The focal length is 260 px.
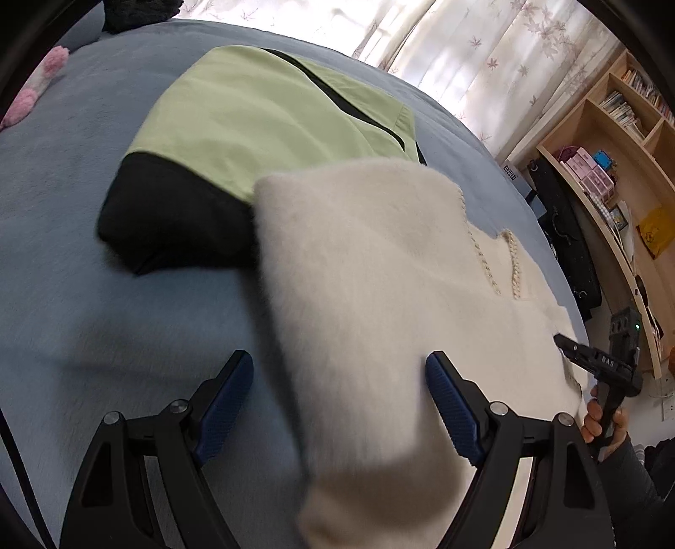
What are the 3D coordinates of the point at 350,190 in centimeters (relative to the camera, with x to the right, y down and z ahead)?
(0.9, -6.0, 15.4)

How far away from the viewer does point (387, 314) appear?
0.400ft

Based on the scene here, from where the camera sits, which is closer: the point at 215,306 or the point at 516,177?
the point at 215,306

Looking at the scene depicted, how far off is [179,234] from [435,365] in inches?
5.11

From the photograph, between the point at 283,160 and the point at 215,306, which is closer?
the point at 215,306

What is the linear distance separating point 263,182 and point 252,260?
0.041 metres

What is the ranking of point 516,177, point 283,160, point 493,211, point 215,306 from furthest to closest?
point 516,177 → point 493,211 → point 283,160 → point 215,306

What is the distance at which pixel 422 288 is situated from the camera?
15.4 cm

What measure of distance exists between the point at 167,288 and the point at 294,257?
0.216 feet

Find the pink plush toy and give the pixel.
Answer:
(38,85)

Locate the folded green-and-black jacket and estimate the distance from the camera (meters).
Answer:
[262,127], 0.144 meters

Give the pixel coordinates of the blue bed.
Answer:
(85, 321)

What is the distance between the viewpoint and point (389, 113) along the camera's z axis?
10.76 inches

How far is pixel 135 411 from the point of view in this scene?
0.074 meters

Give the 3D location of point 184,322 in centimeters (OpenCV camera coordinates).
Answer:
(-6.9, 1.7, 10.5)

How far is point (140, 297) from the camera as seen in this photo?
0.098 m

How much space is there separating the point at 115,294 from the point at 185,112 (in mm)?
120

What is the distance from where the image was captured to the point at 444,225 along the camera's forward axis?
0.204 m

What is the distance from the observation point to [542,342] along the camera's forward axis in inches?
9.57

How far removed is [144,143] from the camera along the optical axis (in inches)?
3.91
